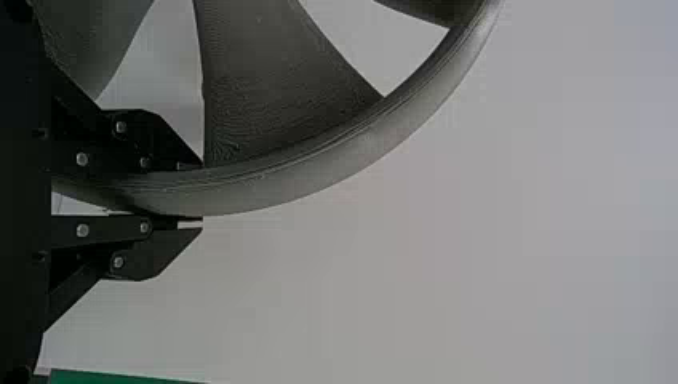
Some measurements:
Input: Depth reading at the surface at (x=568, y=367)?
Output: That's 36.4 cm.
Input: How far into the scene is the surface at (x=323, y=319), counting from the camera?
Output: Its depth is about 36.4 cm.
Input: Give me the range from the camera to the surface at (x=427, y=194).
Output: 38.2 cm from the camera.
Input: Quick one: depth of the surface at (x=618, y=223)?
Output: It's about 38.2 cm away.
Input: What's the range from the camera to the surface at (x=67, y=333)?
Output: Close to 35.5 cm.
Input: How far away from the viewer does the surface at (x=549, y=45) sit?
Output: The depth is 40.7 cm.
